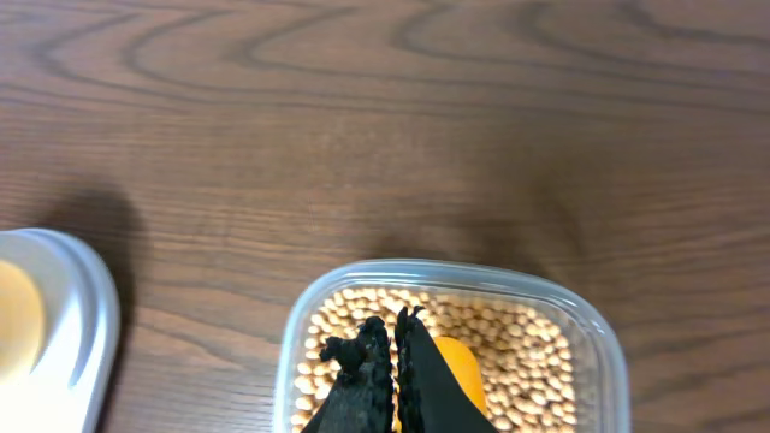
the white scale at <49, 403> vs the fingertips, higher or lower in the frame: Lower.
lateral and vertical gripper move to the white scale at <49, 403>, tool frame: Left by 21.3 centimeters, down by 14.2 centimeters.
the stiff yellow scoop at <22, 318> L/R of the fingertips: Left.
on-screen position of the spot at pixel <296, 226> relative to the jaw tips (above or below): Above.
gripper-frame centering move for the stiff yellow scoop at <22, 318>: Left by 21.9 centimeters, down by 8.4 centimeters.
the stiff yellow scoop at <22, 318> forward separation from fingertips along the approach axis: 11.5 centimeters.
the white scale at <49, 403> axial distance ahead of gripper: 10.2 centimeters.
